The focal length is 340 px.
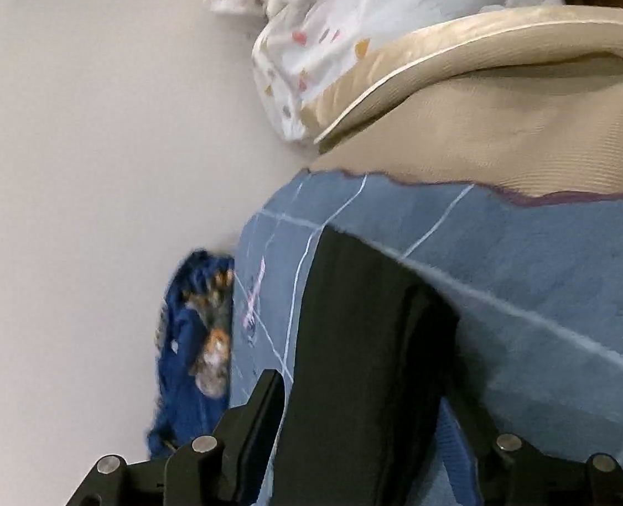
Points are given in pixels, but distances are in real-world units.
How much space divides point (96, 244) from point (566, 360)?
0.797 metres

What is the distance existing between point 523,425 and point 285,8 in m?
0.685

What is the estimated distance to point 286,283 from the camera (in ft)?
1.011

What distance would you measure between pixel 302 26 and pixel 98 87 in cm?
48.1

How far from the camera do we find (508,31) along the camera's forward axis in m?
0.190

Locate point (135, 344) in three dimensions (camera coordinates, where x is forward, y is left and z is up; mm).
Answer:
(688, 409, -196)

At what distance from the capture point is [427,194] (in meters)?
0.194

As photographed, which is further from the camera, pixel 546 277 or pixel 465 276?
pixel 465 276

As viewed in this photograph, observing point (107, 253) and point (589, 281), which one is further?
point (107, 253)

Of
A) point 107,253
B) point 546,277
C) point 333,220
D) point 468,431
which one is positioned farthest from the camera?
point 107,253

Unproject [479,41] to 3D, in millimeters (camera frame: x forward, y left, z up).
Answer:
(211, -127, 176)

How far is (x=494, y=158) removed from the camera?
0.192 metres

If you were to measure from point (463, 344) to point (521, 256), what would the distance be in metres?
0.042

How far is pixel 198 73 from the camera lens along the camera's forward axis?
675 mm

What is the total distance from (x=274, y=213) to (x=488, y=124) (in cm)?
28.3

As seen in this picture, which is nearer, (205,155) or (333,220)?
(333,220)

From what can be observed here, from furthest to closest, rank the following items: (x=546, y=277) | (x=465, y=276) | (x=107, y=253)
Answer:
1. (x=107, y=253)
2. (x=465, y=276)
3. (x=546, y=277)

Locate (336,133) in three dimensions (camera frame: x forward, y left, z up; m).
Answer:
(0.453, -0.032, 0.166)

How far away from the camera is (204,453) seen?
0.071 metres

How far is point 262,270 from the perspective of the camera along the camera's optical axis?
1.326 feet

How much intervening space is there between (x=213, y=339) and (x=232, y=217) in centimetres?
26.7

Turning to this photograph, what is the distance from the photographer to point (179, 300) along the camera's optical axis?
659 mm

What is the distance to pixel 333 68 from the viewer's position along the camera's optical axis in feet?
1.398
